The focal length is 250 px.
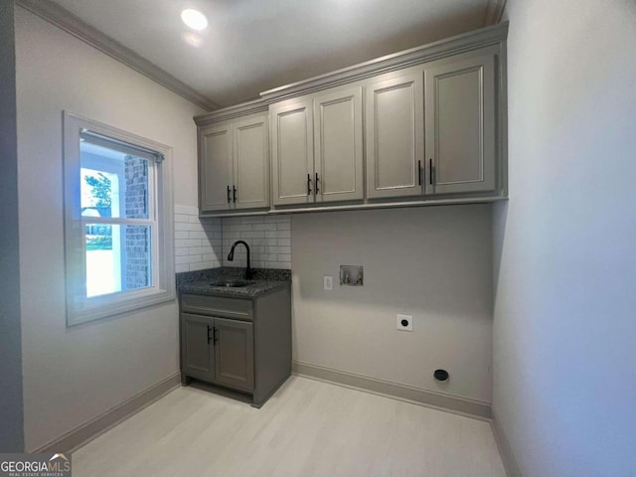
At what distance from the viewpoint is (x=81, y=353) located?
1.64 metres

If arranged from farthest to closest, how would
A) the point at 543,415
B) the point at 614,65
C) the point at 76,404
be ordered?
1. the point at 76,404
2. the point at 543,415
3. the point at 614,65

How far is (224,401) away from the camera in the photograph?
205cm

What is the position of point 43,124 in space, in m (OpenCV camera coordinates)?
(-1.63, -0.67, 1.48)

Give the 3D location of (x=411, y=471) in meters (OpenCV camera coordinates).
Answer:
(0.53, 1.32, 1.41)

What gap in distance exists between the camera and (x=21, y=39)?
1389 millimetres

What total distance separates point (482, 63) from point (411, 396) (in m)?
2.38

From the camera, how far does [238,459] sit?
1496mm

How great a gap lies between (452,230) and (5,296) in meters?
2.79

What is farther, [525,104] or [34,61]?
[34,61]

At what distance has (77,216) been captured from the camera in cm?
162

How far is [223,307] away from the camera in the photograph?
6.91 ft

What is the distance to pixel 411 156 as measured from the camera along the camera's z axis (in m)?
1.65

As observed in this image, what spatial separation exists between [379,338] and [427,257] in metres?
0.81

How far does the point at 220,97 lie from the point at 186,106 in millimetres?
339

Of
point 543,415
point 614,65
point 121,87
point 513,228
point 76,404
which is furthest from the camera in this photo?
point 121,87

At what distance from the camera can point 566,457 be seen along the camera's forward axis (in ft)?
2.69

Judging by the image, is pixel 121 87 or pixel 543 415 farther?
pixel 121 87

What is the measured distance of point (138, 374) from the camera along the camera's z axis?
1.97 m

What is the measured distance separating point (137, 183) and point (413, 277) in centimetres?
246

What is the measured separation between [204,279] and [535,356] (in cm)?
258

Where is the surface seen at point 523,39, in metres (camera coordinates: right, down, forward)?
(0.97, -0.94, 1.18)

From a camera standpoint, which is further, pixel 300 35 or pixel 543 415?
pixel 300 35
